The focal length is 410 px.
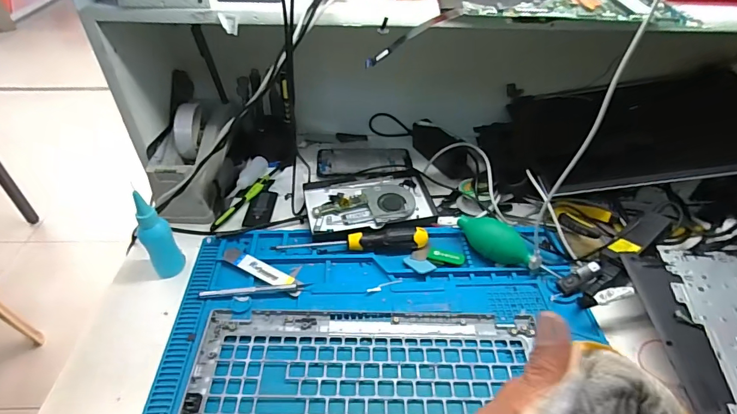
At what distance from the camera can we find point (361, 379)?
0.414 meters

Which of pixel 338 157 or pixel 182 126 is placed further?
pixel 338 157

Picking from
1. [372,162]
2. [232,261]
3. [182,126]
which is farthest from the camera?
[372,162]

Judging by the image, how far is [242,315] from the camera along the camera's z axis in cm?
46.1

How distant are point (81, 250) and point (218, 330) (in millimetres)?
1325

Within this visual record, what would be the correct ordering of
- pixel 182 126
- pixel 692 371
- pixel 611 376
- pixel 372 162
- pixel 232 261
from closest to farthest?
pixel 611 376
pixel 692 371
pixel 232 261
pixel 182 126
pixel 372 162

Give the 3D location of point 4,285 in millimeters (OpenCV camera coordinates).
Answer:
(-1195, 259, 1345)

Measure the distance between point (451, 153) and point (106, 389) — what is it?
0.533 meters

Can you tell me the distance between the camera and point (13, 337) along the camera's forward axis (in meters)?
1.286

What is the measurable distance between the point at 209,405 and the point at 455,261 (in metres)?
0.319

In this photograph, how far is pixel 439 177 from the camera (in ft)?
2.206

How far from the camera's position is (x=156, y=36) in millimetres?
622

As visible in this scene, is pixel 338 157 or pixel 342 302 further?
pixel 338 157

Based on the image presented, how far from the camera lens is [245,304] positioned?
475 millimetres

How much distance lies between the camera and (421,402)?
15.69 inches

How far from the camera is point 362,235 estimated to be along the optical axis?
53.1 cm

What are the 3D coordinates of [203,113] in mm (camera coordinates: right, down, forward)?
(-252, -142, 623)

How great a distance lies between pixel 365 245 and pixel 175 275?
0.785 ft

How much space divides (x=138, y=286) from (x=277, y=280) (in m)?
0.162

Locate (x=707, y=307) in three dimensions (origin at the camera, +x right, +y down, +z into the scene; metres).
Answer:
(0.362, 0.107, 0.437)

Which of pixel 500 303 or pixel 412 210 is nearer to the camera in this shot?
pixel 500 303

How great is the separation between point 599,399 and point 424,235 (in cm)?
35.0

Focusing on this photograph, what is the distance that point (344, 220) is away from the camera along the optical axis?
0.569 meters
